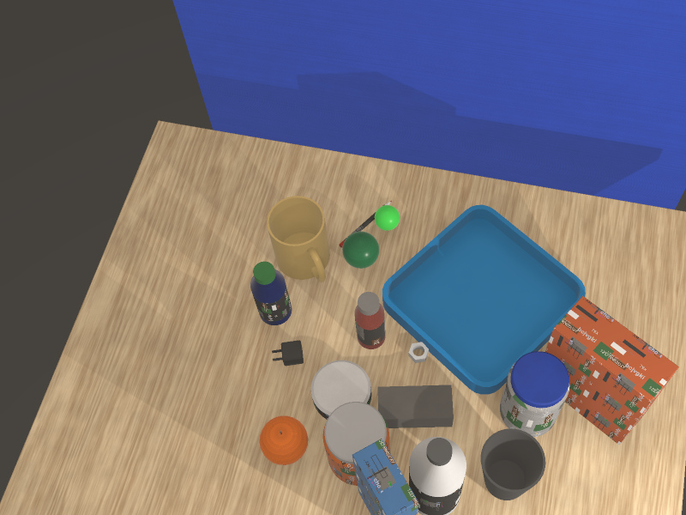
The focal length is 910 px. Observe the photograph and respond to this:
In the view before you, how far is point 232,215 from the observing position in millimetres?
1466

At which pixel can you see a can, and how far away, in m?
(339, 386), 1.282 m

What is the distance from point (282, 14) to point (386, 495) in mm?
837

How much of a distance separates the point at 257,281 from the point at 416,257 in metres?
0.255

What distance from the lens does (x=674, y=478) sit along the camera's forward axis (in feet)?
4.036

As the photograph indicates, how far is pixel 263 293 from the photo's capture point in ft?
4.213

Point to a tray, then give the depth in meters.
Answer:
[481,297], 1.369 meters

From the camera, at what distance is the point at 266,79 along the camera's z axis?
1.688 m

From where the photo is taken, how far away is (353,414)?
1.180 meters

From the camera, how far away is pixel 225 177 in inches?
59.11

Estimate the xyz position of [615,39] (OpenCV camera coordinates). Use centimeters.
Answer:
(41.3, -33.1, 138.3)

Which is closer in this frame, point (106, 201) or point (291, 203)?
point (291, 203)

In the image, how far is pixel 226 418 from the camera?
4.288 ft

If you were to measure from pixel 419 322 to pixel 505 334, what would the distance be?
127 mm

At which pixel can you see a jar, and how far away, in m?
(534, 393), 1.157 m

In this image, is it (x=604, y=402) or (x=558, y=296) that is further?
(x=558, y=296)

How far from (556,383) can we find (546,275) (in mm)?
258

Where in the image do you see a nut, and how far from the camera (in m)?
(418, 347), 1.334 m

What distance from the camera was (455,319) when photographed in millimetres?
1355

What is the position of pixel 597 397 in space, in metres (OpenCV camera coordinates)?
(0.334, 0.184, 1.199)

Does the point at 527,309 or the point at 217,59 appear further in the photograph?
the point at 217,59
